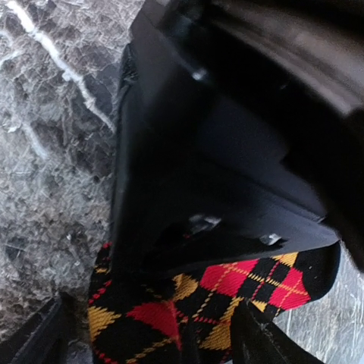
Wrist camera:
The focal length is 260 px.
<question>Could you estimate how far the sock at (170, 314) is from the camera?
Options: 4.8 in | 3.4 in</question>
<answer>3.4 in</answer>
